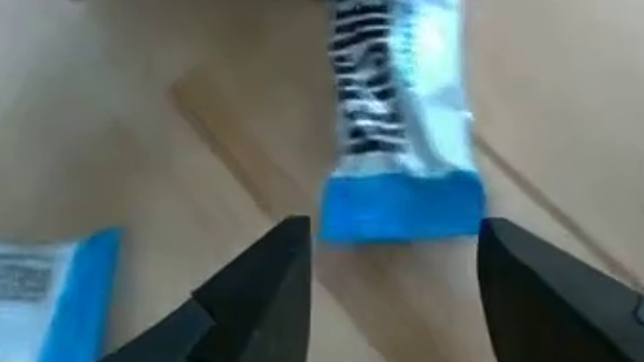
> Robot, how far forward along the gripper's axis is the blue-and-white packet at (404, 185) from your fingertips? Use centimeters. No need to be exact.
2 cm
